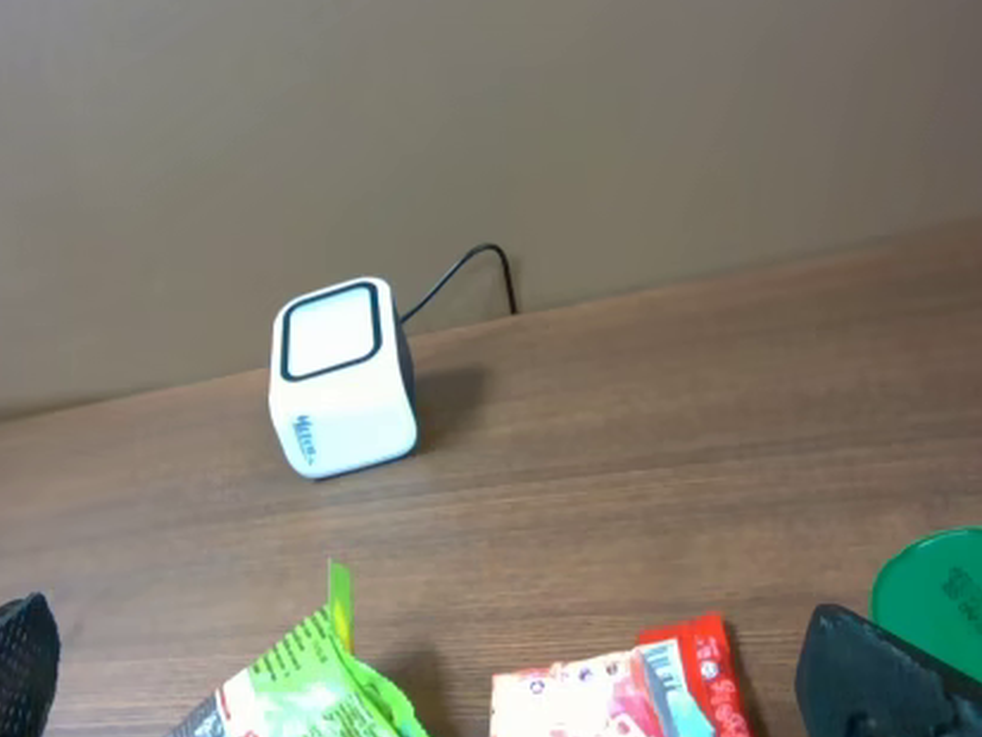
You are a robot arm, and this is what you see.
Would the gripper still be short of the red snack packet at column 702, row 640 after advancing 6 centimetres in the direction it points? Write 1 for yes and 0 for no.

1

Left or right of the claw is the red snack packet at column 702, row 640?

right

up or down, end-effector frame, gripper line to the red snack packet at column 702, row 640, how far
Report lengths in cm. Spell it out.

down: fifteen centimetres

